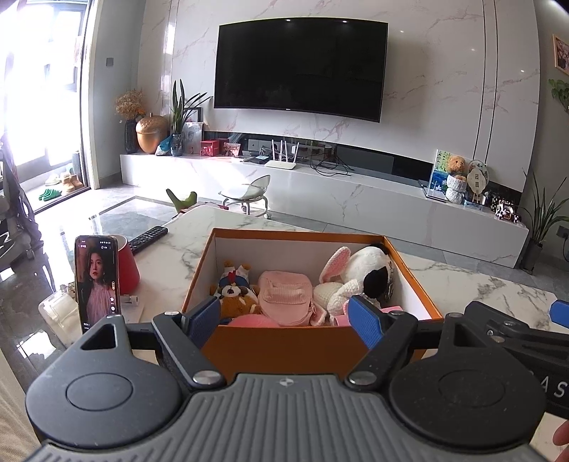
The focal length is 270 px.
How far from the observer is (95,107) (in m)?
1.806

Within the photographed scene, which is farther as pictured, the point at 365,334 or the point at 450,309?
the point at 450,309

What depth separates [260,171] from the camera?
172.3cm

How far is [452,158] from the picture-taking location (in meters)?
1.405

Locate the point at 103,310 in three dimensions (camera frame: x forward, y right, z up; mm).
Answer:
(280, -240, -96)

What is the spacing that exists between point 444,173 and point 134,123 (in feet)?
8.601

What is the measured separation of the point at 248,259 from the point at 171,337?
35.7 centimetres

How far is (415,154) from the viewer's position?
1553 millimetres

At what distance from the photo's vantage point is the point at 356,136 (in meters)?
1.650

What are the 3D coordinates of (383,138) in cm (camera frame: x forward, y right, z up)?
(159.1, 64.5, 65.4)

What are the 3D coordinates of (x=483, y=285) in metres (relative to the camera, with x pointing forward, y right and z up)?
(0.507, 0.481, -0.116)

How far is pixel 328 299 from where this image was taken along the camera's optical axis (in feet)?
1.285

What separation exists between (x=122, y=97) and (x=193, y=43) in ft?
2.616

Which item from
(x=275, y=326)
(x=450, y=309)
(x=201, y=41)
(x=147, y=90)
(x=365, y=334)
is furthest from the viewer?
(x=147, y=90)

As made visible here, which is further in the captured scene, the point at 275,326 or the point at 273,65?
the point at 273,65

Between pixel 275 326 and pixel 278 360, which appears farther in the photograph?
pixel 275 326

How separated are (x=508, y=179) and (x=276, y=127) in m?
1.734

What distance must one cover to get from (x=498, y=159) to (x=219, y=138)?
2.127 m

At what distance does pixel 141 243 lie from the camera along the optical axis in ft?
1.789

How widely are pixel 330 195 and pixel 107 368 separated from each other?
1.634 metres

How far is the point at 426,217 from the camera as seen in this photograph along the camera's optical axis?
57.38 inches

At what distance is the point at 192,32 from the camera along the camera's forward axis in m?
1.643

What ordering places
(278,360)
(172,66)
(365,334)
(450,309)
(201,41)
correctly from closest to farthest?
(365,334), (278,360), (450,309), (201,41), (172,66)
